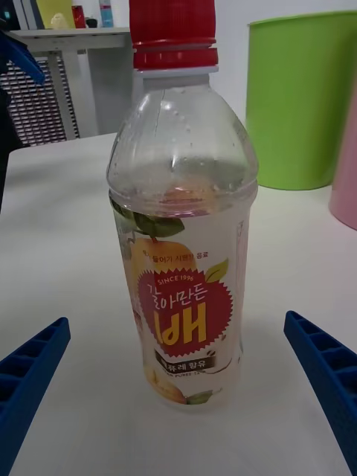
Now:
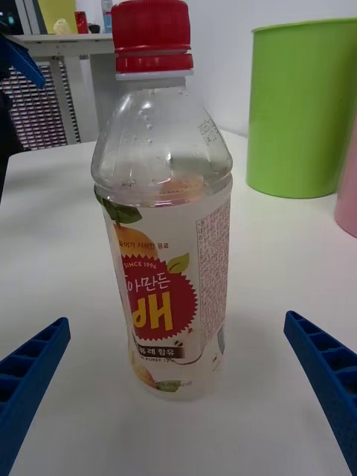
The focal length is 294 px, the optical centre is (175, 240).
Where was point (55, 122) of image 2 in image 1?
[54, 118]
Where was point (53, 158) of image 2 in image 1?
[53, 153]
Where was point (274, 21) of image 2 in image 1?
[271, 14]
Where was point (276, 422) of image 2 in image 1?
[271, 401]
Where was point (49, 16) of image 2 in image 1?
[46, 11]
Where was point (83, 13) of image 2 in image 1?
[80, 7]
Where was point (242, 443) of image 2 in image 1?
[238, 420]
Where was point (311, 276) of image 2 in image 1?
[306, 265]
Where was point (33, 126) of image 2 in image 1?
[31, 122]
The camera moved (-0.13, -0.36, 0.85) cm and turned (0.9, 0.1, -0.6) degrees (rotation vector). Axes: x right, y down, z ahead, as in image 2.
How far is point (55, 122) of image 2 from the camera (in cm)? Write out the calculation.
Match in image 1: (54, 118)
Lens distortion: small
Without the rotation = (54, 118) rotated by (-0.9, -0.1, 0.6) degrees = (55, 122)
Disparity in x = 55 − 55 = 0 px, too small to triangulate
Depth ≈ 258.9 cm
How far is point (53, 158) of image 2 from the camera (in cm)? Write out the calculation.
Match in image 1: (53, 153)
Lens distortion: small
Without the rotation = (53, 153) rotated by (-0.9, -0.1, 0.6) degrees = (54, 157)
Disparity in x = 54 − 53 = 1 px, too small to triangulate
Depth ≈ 72.3 cm
